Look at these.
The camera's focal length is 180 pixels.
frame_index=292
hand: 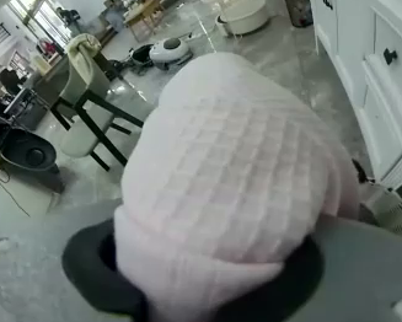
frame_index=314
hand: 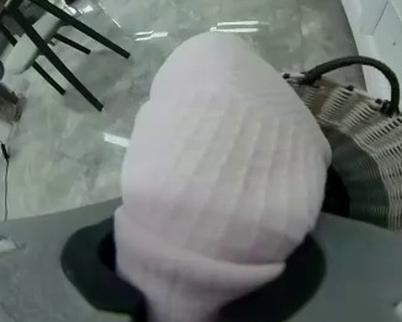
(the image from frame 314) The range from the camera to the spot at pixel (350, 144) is 0.331 meters.
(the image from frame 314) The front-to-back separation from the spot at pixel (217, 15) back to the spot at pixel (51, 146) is 0.229 meters.
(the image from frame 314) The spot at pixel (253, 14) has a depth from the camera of 0.713 meters.
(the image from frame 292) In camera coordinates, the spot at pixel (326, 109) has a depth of 0.846 meters.
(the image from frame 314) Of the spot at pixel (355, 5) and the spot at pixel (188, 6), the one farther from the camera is the spot at pixel (188, 6).
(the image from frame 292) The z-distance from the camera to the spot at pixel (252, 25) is 1.288 meters.
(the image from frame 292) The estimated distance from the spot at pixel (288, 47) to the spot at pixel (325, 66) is 0.353 meters.
